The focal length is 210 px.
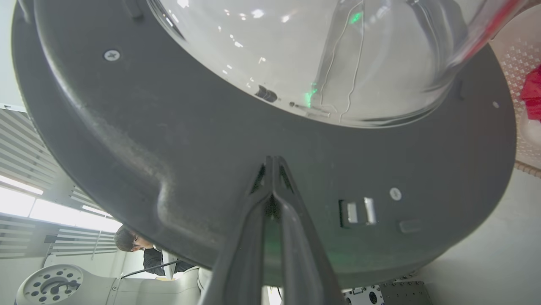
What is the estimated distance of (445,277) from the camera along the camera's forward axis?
1.506 ft

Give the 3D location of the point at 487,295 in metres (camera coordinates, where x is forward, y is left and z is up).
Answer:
(0.378, -0.431, -0.284)

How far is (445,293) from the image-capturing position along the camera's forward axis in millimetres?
448

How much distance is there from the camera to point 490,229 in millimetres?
401

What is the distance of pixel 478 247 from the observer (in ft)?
1.359

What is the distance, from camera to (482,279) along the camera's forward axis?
39.3 cm

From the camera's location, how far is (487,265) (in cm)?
39.1

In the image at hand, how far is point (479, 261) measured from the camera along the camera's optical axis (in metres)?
0.405

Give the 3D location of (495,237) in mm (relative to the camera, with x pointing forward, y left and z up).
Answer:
(388, -450, -173)

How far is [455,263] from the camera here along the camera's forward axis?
0.449m

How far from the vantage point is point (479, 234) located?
0.416 m
